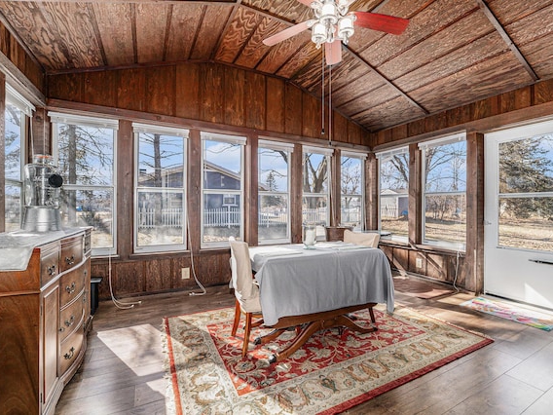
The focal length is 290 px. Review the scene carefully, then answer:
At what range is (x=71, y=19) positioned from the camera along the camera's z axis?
8.85 feet

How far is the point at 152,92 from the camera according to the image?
401 cm

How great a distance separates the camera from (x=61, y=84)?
3.59 meters

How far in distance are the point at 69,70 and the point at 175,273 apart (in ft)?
9.23

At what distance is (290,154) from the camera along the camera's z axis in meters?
5.01

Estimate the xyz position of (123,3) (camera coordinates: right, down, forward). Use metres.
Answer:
(-1.34, -1.78, 2.62)

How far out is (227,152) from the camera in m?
4.57

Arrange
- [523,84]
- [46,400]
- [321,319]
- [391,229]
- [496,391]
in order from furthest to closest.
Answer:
[391,229] → [523,84] → [321,319] → [496,391] → [46,400]

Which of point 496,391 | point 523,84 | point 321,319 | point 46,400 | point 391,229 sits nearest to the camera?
point 46,400

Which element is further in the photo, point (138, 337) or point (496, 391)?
point (138, 337)

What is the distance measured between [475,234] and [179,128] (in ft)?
14.4

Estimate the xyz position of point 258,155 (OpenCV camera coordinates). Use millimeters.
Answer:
(-283, -835, 4738)

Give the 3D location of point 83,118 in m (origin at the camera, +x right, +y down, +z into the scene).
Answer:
(-2.37, -1.10, 3.70)

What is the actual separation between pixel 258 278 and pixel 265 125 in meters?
3.01

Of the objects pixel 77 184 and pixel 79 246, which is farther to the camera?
pixel 77 184

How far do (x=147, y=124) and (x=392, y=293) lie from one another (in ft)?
12.0

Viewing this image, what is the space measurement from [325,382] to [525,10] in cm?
364

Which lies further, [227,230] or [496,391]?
[227,230]

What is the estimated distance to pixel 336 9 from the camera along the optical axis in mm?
2037

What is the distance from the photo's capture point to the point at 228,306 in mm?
3623

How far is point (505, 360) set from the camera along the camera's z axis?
2.29m

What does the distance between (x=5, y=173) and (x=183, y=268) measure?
218 cm

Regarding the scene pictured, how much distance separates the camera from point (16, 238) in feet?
5.94
